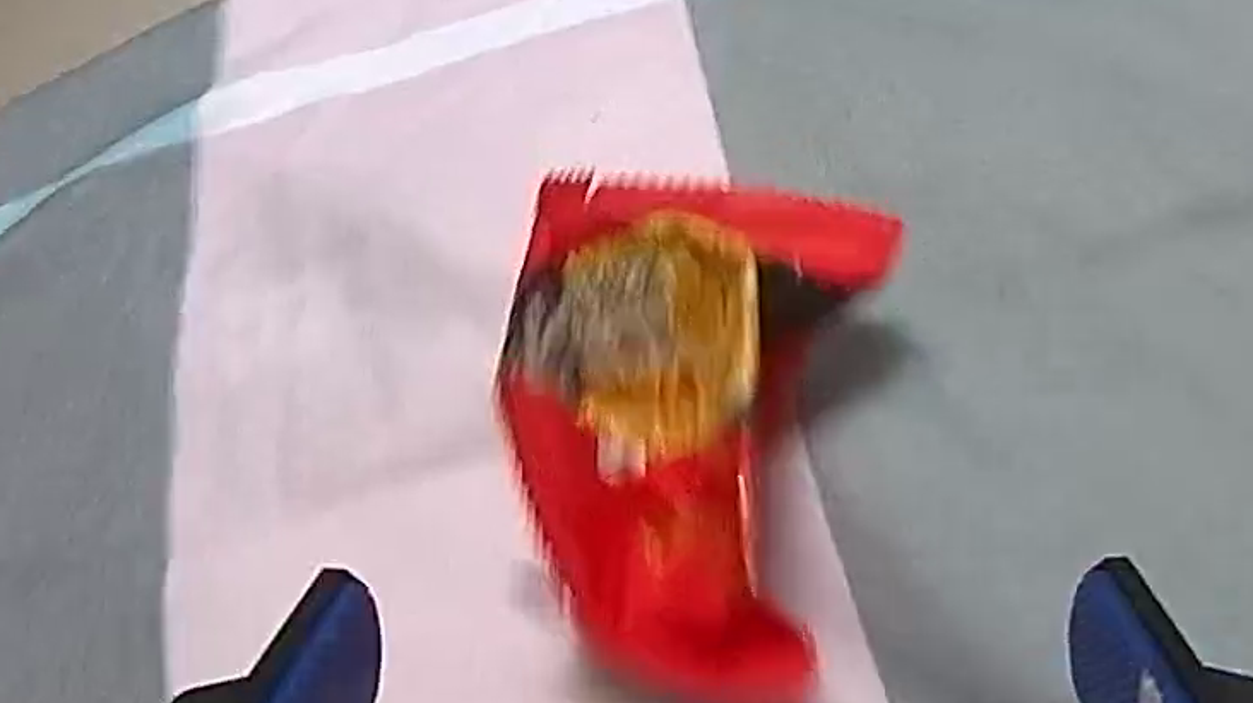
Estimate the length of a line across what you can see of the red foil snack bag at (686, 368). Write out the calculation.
Physical size ≈ 7.7 cm
Edges: (627, 672), (722, 187)
Size in the image = √((722 − 627)² + (672 − 187)²) = 494 px
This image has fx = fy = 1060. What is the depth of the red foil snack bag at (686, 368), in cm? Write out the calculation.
Distance = focal length × physical size / size in the image = 1060 × 7.7 / 494 = 16.5 cm
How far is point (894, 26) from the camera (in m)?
0.234
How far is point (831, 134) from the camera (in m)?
0.220
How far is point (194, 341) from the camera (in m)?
0.221
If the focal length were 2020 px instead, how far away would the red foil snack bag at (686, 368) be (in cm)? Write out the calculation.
Distance = focal length × physical size / size in the image = 2020 × 7.7 / 494 = 31.5 cm
